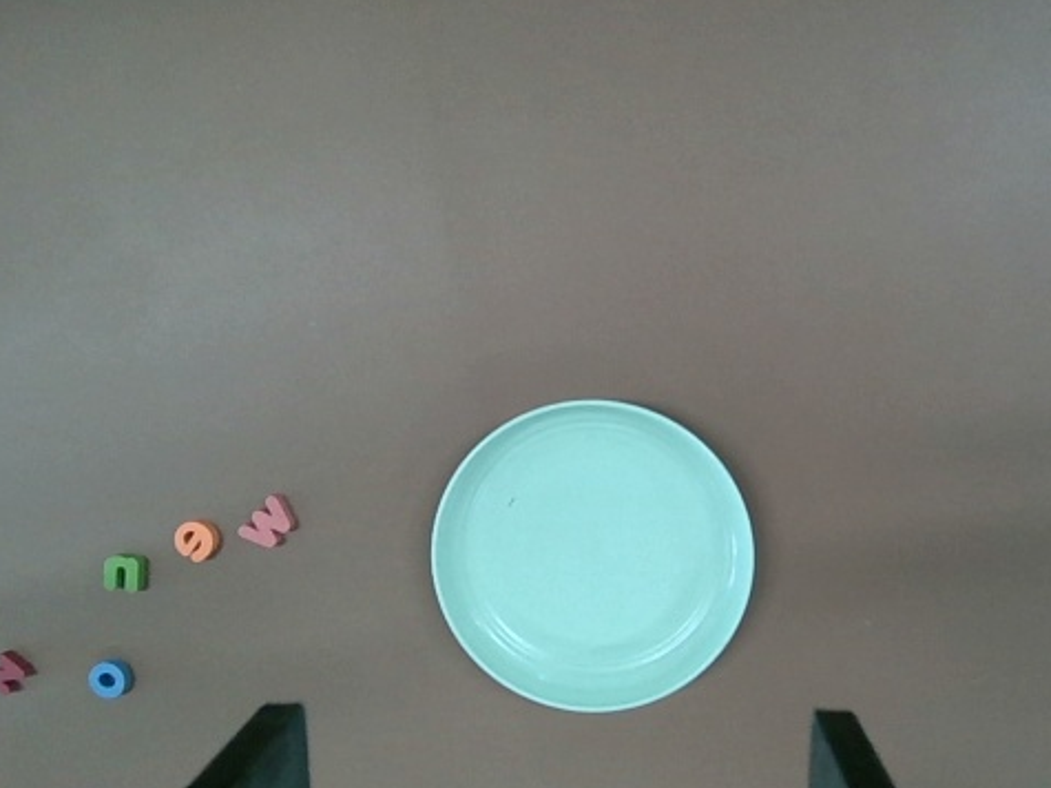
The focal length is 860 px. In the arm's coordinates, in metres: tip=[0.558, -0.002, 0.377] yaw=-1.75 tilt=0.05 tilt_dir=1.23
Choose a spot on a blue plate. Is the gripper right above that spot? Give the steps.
Blue plate: pixel (596, 541)
Spot straight below the gripper: (629, 448)
Offset right in the picture ≈ -0.022 m
Offset up in the picture ≈ -0.060 m
Picture right, in the arm's axes = (cos(yaw), sin(yaw)) = (cos(-1.75), sin(-1.75)) = (-0.178, -0.984)
Picture up, in the arm's axes = (-sin(yaw), cos(yaw)) = (0.984, -0.178)
Move = offset right × picture right + offset up × picture up = -0.022 × (-0.178, -0.984) + (-0.060) × (0.984, -0.178) = (-0.055, 0.032) m
Target = tip + move = (0.558, -0.002) + (-0.055, 0.032) = (0.503, 0.030) m
Length of the move = √((-0.055)² + 0.032²) = 0.064 m
Lined up (within 0.02 m)? 0.064 ≥ 0.02, so no
